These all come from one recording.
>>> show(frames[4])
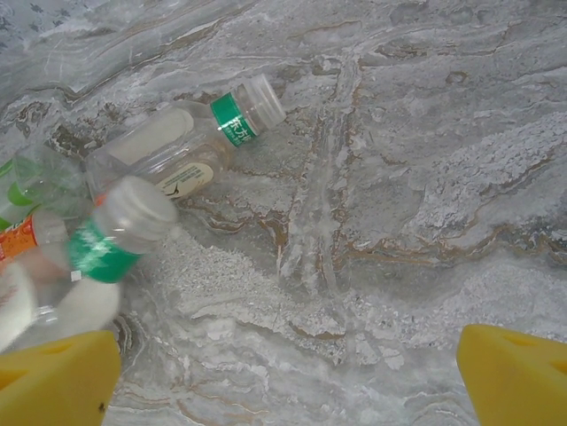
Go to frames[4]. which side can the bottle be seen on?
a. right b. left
b. left
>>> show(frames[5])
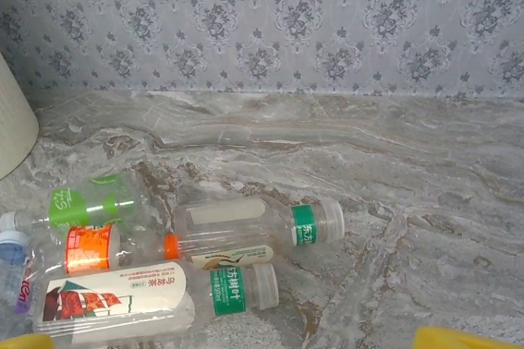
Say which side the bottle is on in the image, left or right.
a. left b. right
a. left
